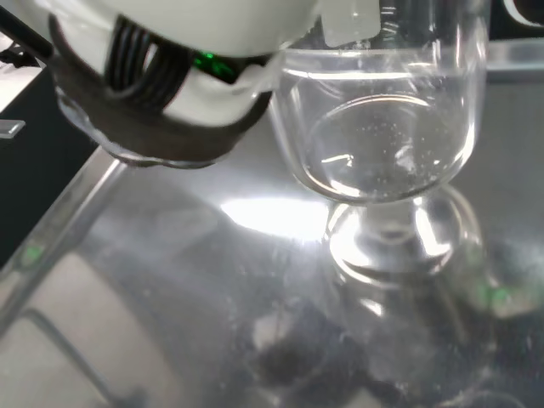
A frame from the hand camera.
Q: Judging from the image, how far is the surface at (46, 102) from the surface at (23, 251)? Report lengths in cm.
A: 15.5 centimeters
Q: Okay, the surface at (4, 348) versus the surface at (70, 154): which one's closer to the camera?
A: the surface at (4, 348)
Q: What's the distance to the surface at (78, 170) from the camera position? Report lengths in cm.
A: 32.7 centimeters
Q: What distance is the surface at (23, 251) from the camera at? Report lengths in cm.
A: 29.1 centimeters
Q: What's the distance between the surface at (15, 204) and the surface at (78, 170)? Report lengths in cm.
A: 4.2 centimeters
Q: What distance separates the surface at (46, 102) from the camera? Report lengths in cm.
A: 40.0 centimeters
